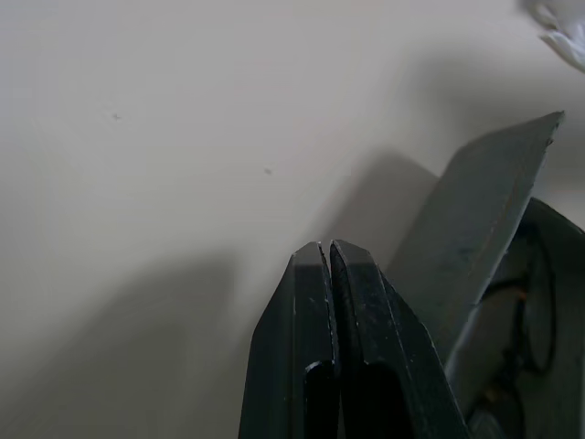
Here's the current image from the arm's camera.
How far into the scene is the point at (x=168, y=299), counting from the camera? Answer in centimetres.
12
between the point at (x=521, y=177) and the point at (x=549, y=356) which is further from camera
point at (x=549, y=356)
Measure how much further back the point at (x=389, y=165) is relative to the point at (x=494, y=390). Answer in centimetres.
4
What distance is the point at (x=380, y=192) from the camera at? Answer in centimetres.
16
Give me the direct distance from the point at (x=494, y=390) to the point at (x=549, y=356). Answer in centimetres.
2
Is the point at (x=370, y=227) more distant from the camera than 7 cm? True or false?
True
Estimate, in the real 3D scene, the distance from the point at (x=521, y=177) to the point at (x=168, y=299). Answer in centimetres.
11
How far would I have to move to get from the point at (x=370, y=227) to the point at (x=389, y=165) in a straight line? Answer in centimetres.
3
